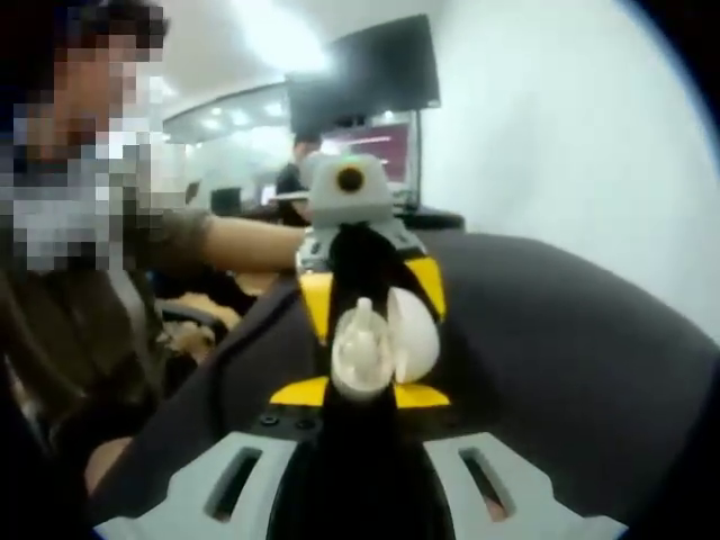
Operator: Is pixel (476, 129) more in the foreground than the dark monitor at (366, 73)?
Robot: Nope.
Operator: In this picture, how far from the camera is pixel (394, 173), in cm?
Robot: Approximately 69.7 cm.
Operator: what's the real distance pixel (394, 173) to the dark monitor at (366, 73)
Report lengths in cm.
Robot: Approximately 37.5 cm.
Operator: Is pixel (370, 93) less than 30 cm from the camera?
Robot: Nope.
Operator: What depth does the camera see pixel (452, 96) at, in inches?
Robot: Approximately 45.6 in.
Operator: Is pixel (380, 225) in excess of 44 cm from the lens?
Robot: Nope.
